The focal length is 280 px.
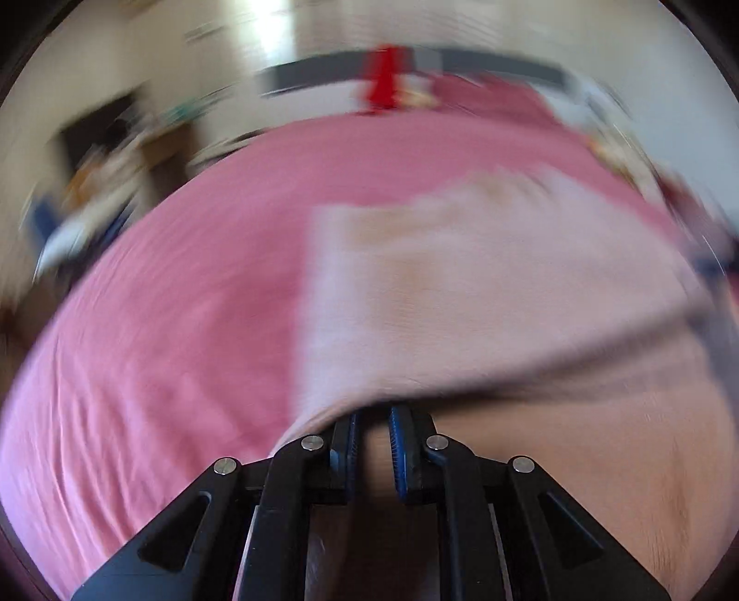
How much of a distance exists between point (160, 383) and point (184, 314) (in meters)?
0.07

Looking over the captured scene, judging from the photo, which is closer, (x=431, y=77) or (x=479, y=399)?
(x=479, y=399)

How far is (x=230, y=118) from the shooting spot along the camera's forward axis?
50.96 inches

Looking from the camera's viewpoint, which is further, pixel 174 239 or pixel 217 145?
pixel 217 145

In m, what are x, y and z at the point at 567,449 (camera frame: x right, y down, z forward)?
(0.084, 0.057, 0.089)

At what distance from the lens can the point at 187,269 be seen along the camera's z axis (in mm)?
259

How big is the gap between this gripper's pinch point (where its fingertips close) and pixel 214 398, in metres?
0.09

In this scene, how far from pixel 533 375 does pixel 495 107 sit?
1540mm

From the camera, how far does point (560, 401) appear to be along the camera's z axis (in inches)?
4.10

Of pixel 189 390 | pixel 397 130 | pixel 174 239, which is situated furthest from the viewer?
pixel 397 130

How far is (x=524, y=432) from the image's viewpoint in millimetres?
96

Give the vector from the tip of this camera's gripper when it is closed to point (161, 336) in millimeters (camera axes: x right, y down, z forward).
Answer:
(-175, -16, 64)

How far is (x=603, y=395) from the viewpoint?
0.10 m

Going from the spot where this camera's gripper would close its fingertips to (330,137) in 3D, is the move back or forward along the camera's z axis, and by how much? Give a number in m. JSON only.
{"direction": "forward", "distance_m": 0.560}

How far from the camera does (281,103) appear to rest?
126.5 centimetres

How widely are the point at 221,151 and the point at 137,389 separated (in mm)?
1617

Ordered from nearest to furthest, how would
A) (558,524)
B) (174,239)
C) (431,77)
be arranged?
(558,524) → (174,239) → (431,77)

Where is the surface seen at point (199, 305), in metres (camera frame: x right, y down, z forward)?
(-0.143, -0.008, 0.210)

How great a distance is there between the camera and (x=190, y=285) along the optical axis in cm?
23.5

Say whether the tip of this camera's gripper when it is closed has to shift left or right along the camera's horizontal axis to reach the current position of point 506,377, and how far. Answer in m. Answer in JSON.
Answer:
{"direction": "right", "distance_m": 0.056}

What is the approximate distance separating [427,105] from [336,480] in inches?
62.01

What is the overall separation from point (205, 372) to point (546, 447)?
7.55 inches

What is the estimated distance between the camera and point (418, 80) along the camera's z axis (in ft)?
3.85

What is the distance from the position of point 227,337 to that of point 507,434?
176 mm

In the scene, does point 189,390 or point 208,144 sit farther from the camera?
point 208,144

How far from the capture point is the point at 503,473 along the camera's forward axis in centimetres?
6.2

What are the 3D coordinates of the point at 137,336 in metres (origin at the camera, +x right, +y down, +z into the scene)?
(-0.218, 0.020, 0.204)
